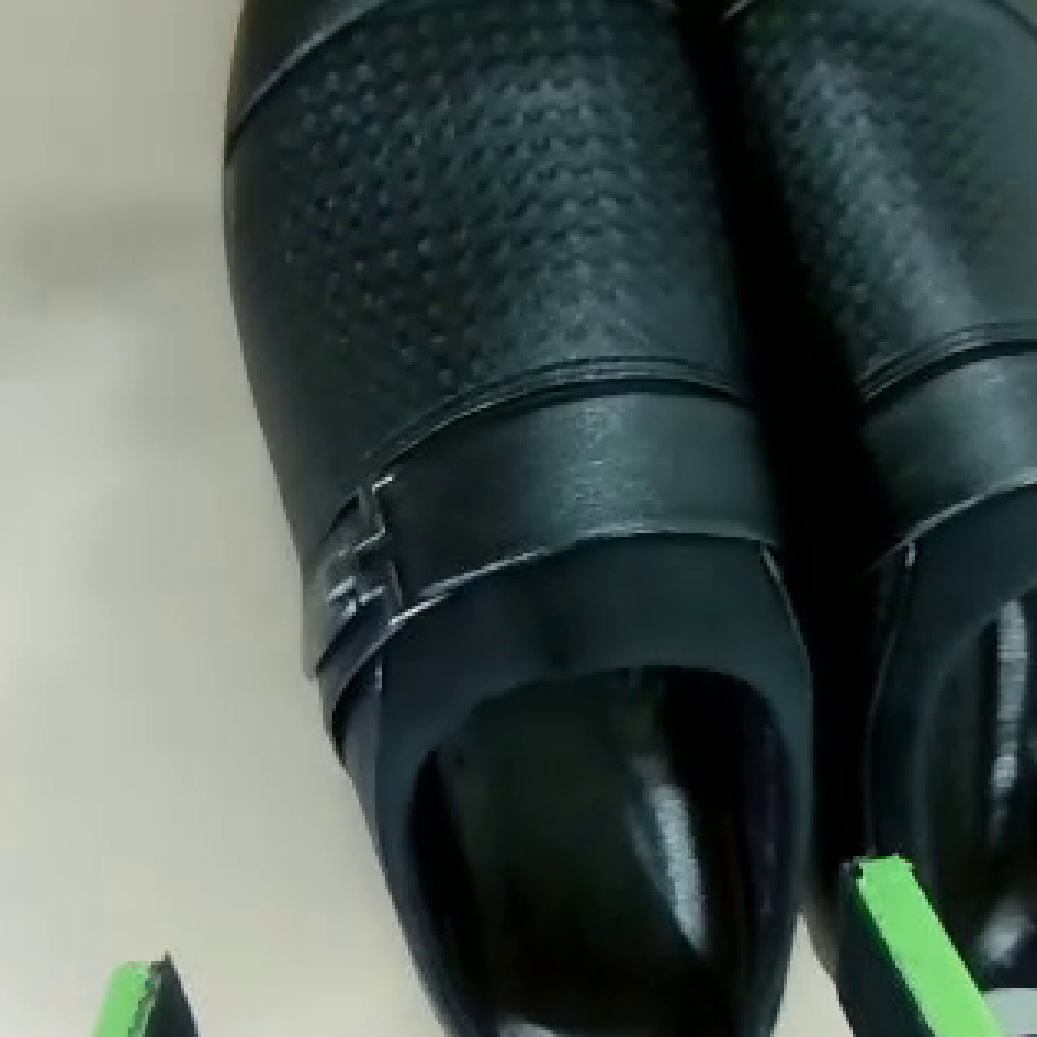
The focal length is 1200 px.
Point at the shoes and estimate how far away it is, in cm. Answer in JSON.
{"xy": [485, 241], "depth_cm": 18.1}
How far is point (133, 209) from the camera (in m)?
0.238
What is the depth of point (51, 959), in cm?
28.9
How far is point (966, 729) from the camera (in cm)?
19.9
